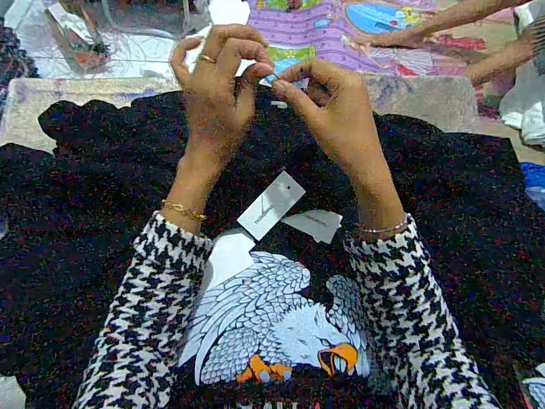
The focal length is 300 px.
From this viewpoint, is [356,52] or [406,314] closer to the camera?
[406,314]

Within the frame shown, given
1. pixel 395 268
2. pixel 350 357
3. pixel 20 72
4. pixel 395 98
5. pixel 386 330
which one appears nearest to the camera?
pixel 395 268

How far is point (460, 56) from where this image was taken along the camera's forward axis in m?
1.01

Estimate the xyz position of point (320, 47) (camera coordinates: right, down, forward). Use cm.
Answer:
(16.3, -52.7, 101.0)

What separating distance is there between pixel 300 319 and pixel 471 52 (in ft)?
3.65

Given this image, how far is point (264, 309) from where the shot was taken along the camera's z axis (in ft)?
1.24

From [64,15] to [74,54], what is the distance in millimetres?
159

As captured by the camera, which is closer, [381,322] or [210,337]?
[381,322]

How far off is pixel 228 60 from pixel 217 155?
0.297ft

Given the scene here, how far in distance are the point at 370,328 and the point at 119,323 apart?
0.27 meters

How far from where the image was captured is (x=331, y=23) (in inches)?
40.80

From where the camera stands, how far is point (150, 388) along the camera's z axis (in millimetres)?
278

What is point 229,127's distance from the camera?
0.30 m

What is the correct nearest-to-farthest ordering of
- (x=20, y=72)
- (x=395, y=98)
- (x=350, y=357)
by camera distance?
1. (x=350, y=357)
2. (x=395, y=98)
3. (x=20, y=72)

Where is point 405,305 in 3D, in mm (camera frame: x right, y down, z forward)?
(132, 100, 299)

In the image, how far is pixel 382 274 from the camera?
0.985 feet

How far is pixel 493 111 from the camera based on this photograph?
0.95 meters

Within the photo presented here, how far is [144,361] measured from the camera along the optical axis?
0.29 m

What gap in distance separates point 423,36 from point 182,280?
1176 millimetres

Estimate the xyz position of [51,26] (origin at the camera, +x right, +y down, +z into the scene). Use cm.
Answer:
(-74.7, -60.0, 101.6)

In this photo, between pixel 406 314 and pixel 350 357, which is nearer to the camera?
pixel 406 314

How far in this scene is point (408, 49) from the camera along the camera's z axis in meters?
1.04

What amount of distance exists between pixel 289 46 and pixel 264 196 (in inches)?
32.70
